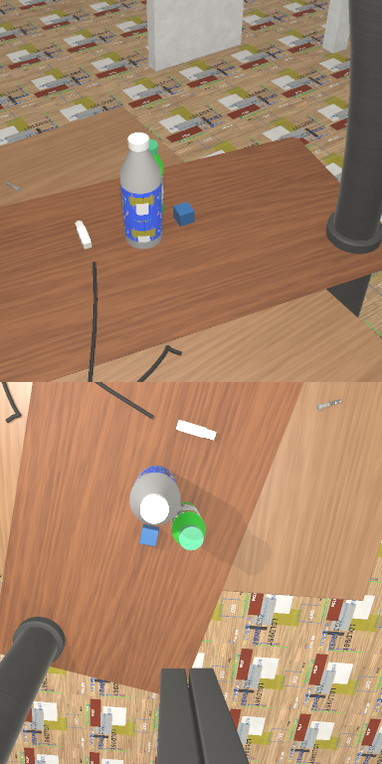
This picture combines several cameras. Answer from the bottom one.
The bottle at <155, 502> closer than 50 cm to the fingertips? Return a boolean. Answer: true
